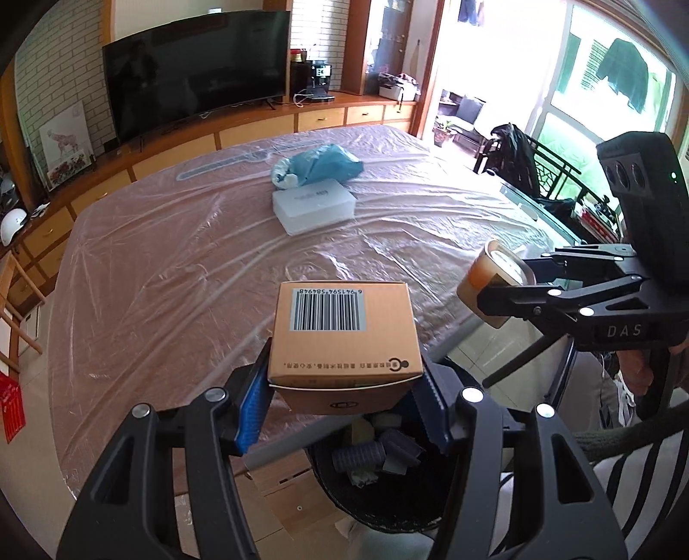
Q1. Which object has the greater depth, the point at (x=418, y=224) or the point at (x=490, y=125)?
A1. point at (x=490, y=125)

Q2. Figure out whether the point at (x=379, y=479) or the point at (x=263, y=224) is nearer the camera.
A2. point at (x=263, y=224)

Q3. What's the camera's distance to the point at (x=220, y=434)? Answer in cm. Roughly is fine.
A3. 6

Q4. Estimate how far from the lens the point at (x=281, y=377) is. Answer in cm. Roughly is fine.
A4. 8

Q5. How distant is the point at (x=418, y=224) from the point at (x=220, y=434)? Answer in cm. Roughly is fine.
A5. 29

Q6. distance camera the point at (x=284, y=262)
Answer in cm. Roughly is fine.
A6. 24

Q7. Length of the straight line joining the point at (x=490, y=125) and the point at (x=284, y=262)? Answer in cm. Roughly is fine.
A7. 302

